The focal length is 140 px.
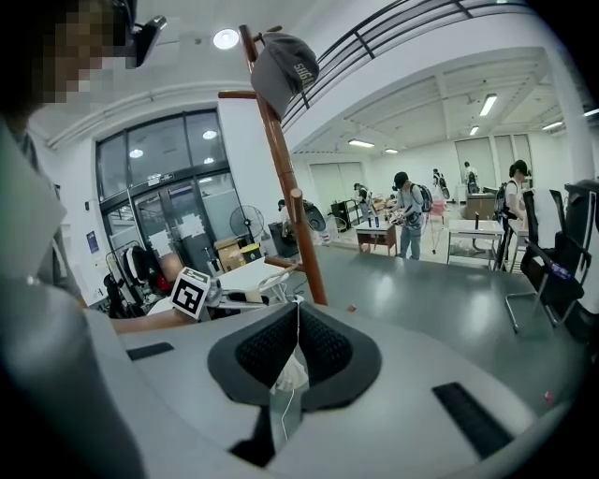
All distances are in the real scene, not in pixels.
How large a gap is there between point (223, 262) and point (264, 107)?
9.478 feet

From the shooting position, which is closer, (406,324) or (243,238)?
(406,324)

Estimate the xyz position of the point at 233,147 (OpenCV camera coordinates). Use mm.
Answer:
(-1632, -2128, 2904)

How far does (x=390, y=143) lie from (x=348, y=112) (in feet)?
11.413

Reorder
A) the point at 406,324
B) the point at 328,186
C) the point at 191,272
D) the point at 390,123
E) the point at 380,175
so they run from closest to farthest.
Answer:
the point at 191,272 < the point at 406,324 < the point at 390,123 < the point at 328,186 < the point at 380,175

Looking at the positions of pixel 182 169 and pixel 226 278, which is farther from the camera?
pixel 182 169

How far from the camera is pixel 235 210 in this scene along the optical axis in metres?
3.283

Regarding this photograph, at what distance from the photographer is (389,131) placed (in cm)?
292.7

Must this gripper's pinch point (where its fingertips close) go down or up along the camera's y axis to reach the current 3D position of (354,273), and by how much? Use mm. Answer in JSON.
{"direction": "down", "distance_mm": 524}

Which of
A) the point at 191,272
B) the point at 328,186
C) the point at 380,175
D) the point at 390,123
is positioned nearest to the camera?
the point at 191,272

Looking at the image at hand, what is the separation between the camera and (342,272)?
2.133m

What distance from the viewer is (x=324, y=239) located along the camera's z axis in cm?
362.0

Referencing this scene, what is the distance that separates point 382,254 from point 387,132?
340.3cm

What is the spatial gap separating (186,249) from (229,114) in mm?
3500

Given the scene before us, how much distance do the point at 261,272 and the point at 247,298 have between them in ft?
2.678

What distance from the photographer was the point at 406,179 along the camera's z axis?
158.8 cm

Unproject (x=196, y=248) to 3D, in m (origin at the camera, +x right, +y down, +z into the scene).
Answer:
(-2.419, 0.308, 2.812)

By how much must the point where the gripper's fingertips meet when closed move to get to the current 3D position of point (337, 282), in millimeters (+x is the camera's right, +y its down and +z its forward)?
(535, 628, 1842)

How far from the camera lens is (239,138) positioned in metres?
2.945

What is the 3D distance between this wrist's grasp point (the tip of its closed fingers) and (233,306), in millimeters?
211

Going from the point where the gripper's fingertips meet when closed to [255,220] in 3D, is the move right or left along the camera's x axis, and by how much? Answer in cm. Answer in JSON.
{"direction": "left", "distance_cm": 113.3}

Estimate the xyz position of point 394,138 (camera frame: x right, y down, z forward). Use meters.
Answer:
(3.003, -3.090, 3.509)

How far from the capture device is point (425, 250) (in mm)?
2166

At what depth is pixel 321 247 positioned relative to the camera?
11.341 feet

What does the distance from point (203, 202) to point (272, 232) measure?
1825 mm

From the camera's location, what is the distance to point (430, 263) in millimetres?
1516

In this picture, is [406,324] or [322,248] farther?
[322,248]
